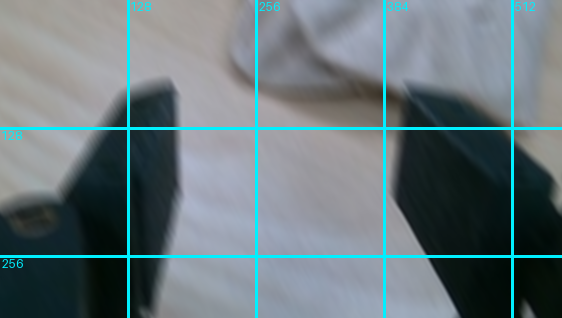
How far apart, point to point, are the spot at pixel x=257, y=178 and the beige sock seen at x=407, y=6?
81mm
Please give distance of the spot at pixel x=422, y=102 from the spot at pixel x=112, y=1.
161mm
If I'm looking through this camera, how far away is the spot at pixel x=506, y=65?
188mm
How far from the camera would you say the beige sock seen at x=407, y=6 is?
189mm
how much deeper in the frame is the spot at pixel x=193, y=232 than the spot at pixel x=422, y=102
67mm
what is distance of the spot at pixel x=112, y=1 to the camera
214mm
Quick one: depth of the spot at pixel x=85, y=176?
71mm
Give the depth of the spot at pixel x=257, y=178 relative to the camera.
177mm
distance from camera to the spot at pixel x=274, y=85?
195mm
